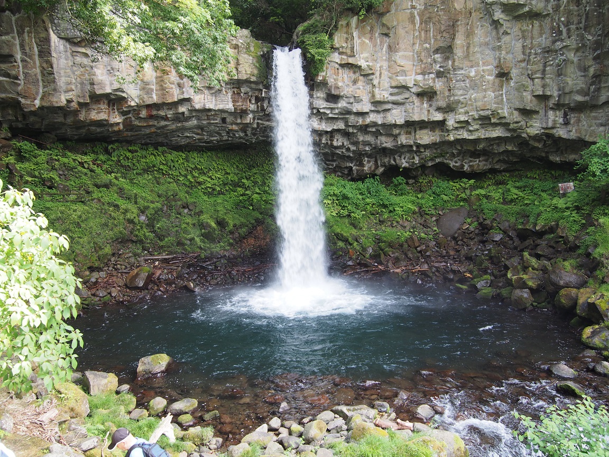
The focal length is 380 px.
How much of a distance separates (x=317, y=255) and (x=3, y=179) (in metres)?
11.6

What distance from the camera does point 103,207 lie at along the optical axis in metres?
14.1

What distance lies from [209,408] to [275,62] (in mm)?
13100

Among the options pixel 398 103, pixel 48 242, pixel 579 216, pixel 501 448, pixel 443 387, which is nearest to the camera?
pixel 48 242

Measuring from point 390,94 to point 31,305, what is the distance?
1467cm

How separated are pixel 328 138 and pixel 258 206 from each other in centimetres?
436

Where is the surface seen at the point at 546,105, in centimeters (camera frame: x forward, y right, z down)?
(1474, 946, -480)

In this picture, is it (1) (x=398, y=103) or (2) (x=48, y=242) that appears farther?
(1) (x=398, y=103)

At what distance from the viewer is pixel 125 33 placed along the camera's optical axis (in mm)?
8766

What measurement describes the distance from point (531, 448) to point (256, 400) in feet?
15.2

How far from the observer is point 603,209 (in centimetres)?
1231

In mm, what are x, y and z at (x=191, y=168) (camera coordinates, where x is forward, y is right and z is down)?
(17391, -5196, -2762)

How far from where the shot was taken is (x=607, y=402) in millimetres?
6855

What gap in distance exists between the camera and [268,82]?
15.3 m

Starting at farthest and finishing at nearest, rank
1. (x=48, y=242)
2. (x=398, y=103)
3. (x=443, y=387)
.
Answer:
(x=398, y=103)
(x=443, y=387)
(x=48, y=242)

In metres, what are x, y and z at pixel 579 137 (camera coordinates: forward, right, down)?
(14.67, 10.67, -3.54)

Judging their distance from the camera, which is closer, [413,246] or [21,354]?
[21,354]

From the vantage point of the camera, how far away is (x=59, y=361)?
4.45m

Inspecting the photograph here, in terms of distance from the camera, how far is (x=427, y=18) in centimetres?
1499

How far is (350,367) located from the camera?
845cm

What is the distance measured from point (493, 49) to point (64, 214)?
16869mm

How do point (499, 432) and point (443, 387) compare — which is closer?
point (499, 432)

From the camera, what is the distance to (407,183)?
19.0 meters
